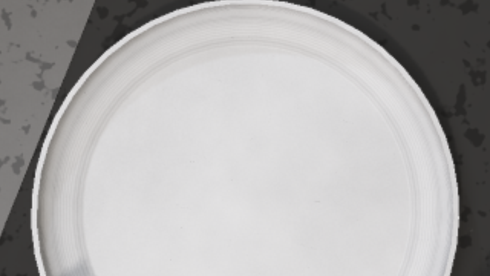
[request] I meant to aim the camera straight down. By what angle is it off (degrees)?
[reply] About 4°
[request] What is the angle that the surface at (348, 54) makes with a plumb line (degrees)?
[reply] About 68°
